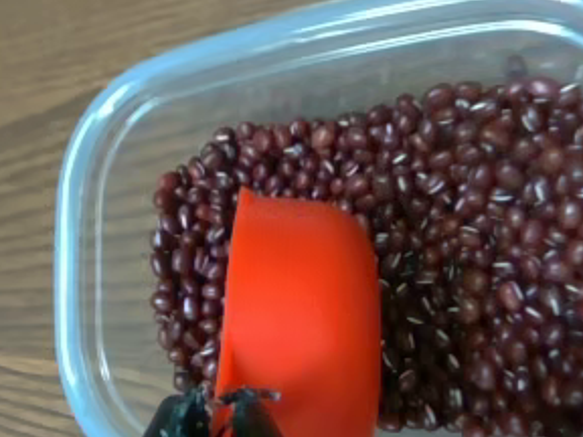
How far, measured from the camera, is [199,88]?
0.584ft

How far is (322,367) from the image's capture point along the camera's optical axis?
0.128m

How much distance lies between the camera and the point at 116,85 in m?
0.178

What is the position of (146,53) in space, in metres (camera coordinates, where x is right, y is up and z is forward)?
(-0.061, 0.069, 0.270)

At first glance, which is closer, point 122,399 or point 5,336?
point 122,399

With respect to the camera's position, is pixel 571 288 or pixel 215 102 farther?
pixel 215 102

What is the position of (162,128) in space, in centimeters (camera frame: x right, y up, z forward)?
(-3.8, 2.7, 19.2)

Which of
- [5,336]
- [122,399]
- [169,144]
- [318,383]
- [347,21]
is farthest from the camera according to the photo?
[5,336]

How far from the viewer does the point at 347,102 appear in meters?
0.190

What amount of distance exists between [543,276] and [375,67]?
0.065 m

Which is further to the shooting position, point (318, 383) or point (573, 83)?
point (573, 83)

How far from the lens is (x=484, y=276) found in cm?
17.2

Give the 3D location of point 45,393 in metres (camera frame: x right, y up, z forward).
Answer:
(-0.107, -0.076, 0.279)

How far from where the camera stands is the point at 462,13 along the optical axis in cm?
14.1

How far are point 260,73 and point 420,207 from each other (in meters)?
0.056

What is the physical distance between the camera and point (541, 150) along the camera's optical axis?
0.164 metres

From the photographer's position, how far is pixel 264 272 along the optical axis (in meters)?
0.133

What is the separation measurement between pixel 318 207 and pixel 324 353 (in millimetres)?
39

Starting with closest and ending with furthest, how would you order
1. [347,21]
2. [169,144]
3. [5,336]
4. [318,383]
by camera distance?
[318,383] → [347,21] → [169,144] → [5,336]

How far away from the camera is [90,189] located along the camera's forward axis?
0.608 feet

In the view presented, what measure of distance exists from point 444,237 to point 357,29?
2.43 inches

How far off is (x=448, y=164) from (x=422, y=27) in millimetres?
44

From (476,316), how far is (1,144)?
0.237 meters
